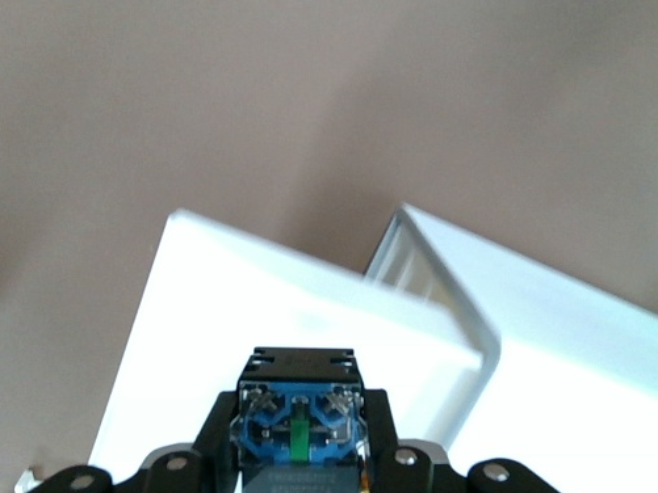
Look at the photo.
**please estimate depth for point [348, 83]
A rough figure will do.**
~47 centimetres

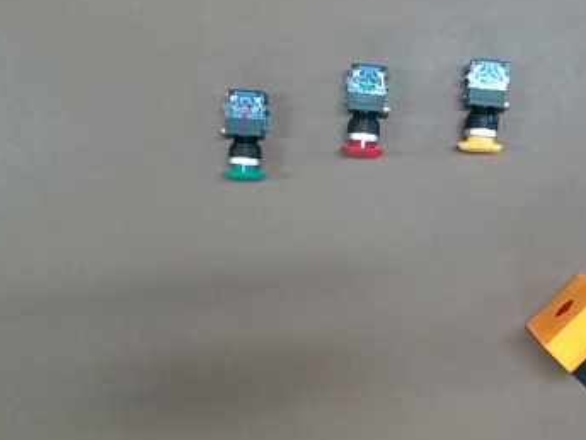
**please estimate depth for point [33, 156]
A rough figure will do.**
~65 centimetres

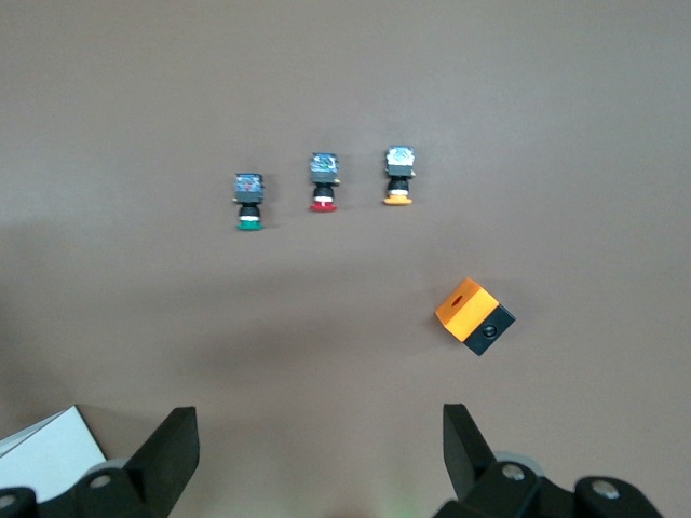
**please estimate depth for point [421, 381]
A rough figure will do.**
~64 centimetres

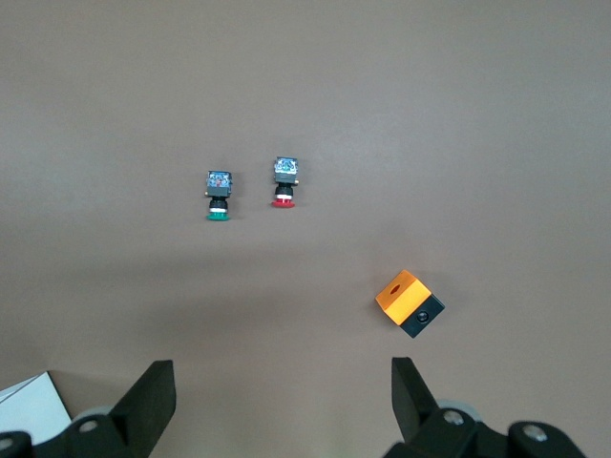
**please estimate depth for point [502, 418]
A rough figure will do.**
~66 centimetres

